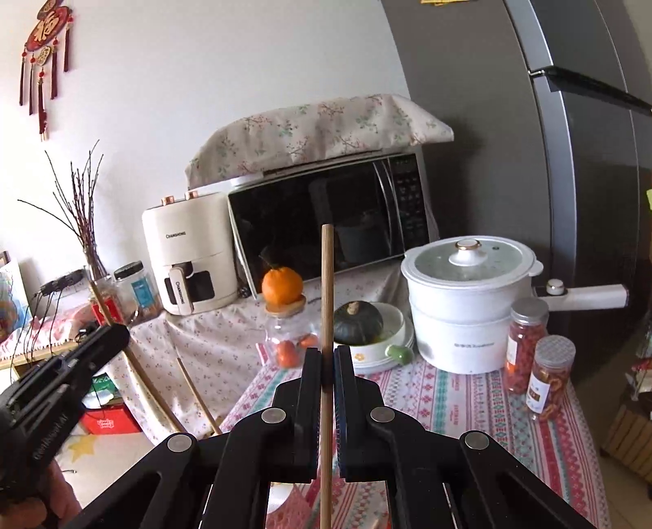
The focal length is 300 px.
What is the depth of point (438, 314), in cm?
44.0
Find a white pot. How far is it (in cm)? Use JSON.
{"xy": [465, 285], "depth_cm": 39.3}
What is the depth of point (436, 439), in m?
0.072
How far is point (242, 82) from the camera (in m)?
0.825
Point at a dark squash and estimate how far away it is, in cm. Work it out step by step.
Pixel: (356, 320)
Endpoints: (358, 300), (358, 345)
Apparent span = 345 - 300 = 45 px
Real span ≈ 8.4 cm
Distance = focal length × real span / apparent span = 300 × 8.4 / 45 = 56.0 cm
